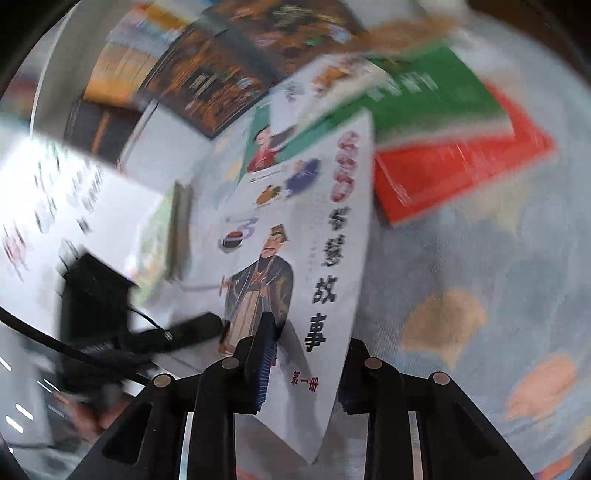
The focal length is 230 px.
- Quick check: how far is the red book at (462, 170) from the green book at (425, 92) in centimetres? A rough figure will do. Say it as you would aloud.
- Nine centimetres
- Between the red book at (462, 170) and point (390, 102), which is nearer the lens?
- The red book at (462, 170)
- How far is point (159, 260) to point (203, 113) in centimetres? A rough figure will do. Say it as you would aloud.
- Thirty-two centimetres
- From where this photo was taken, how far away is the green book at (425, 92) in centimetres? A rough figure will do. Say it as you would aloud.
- Fourteen centimetres
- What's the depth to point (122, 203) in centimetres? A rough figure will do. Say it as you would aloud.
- Sixty-one centimetres
